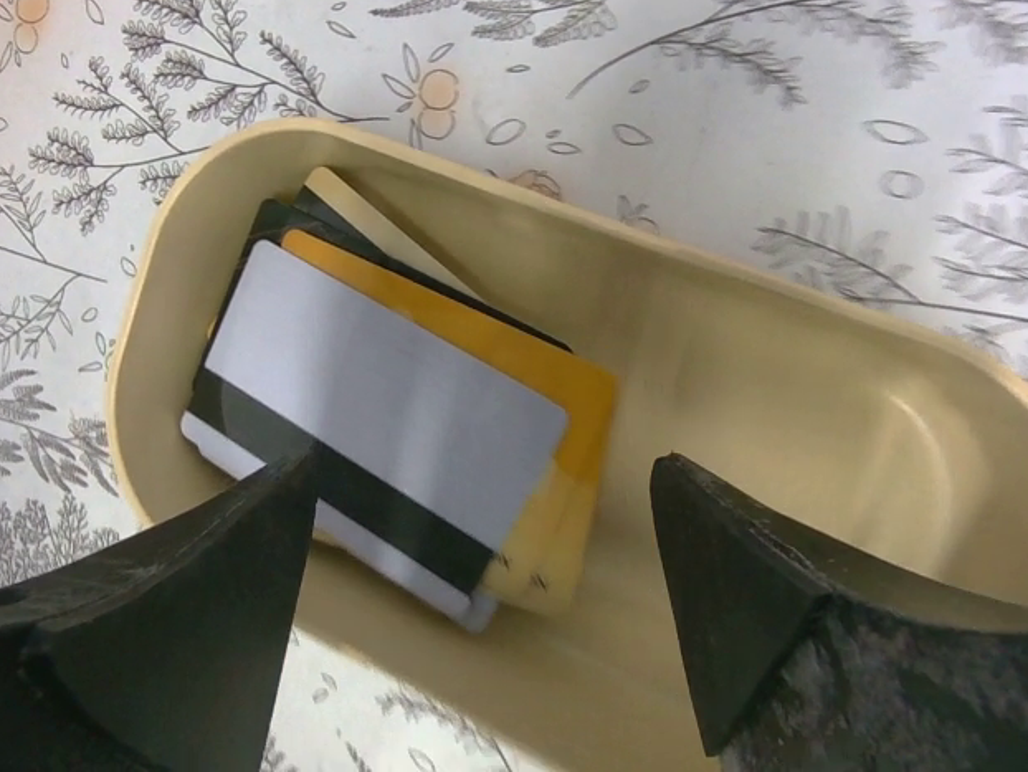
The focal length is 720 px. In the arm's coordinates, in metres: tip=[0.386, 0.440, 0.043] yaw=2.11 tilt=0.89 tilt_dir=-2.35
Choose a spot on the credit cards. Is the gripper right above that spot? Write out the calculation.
Credit cards: pixel (375, 409)
Going straight down, the gripper lands at: (491, 467)
Gap right in the image ~ -0.026 m
Gap up in the image ~ 0.012 m
Image right, in the arm's axes = (cos(yaw), sin(yaw)) = (cos(2.11), sin(2.11)) = (-0.513, 0.858)
Image up, in the arm's axes = (-sin(yaw), cos(yaw)) = (-0.858, -0.513)
Move = gap right * image right + gap up * image up = -0.026 * (-0.513, 0.858) + 0.012 * (-0.858, -0.513) = (0.003, -0.028) m
New position = tip + move = (0.386, 0.440) + (0.003, -0.028) = (0.389, 0.412) m
Distance to move = sqrt(0.003**2 + (-0.028)**2) = 0.028 m
Lined up (within 0.02 m)? 0.028 >= 0.02, so no
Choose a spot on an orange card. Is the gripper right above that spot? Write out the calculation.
Orange card: pixel (562, 394)
Going straight down, the gripper lands at: (491, 467)
Gap right in the image ~ 0.016 m
Gap up in the image ~ 0.016 m
Image right, in the arm's axes = (cos(yaw), sin(yaw)) = (cos(2.11), sin(2.11)) = (-0.513, 0.858)
Image up, in the arm's axes = (-sin(yaw), cos(yaw)) = (-0.858, -0.513)
Move = gap right * image right + gap up * image up = 0.016 * (-0.513, 0.858) + 0.016 * (-0.858, -0.513) = (-0.022, 0.006) m
New position = tip + move = (0.386, 0.440) + (-0.022, 0.006) = (0.364, 0.446) m
Distance to move = sqrt((-0.022)**2 + 0.006**2) = 0.023 m
Lined up (within 0.02 m)? 0.023 >= 0.02, so no
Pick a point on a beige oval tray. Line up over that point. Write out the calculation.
Beige oval tray: pixel (855, 427)
Going straight down, the gripper lands at: (491, 467)
Gap right in the image ~ 0.076 m
Gap up in the image ~ 0.009 m
Image right, in the arm's axes = (cos(yaw), sin(yaw)) = (cos(2.11), sin(2.11)) = (-0.513, 0.858)
Image up, in the arm's axes = (-sin(yaw), cos(yaw)) = (-0.858, -0.513)
Move = gap right * image right + gap up * image up = 0.076 * (-0.513, 0.858) + 0.009 * (-0.858, -0.513) = (-0.047, 0.061) m
New position = tip + move = (0.386, 0.440) + (-0.047, 0.061) = (0.339, 0.501) m
Distance to move = sqrt((-0.047)**2 + 0.061**2) = 0.077 m
Lined up already (within 0.02 m)? 0.077 >= 0.02, so no
